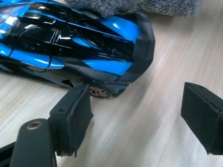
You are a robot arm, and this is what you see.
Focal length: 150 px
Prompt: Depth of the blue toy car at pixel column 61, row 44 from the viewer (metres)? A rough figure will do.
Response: 0.09 m

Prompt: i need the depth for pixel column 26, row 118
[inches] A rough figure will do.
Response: 4 in

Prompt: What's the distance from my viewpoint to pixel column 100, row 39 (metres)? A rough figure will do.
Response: 0.09 m

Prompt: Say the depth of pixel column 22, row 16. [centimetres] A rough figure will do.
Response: 9 cm

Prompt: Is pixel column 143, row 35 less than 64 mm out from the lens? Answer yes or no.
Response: no

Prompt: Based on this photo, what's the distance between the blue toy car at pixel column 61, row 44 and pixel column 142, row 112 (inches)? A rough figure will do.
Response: 3 in

